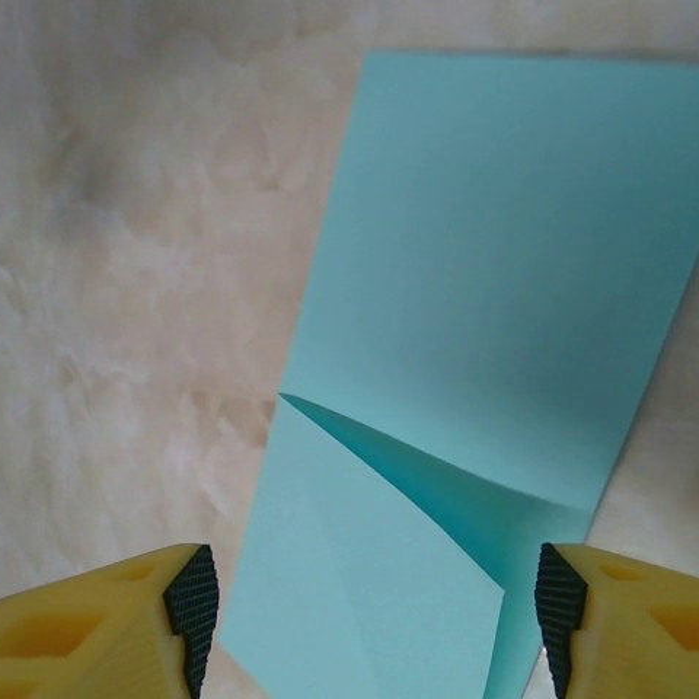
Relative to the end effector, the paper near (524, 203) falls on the right.
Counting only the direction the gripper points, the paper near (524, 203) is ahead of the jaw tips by 2.4 in.
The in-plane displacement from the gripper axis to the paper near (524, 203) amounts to 1.3 in right and 1.9 in up.
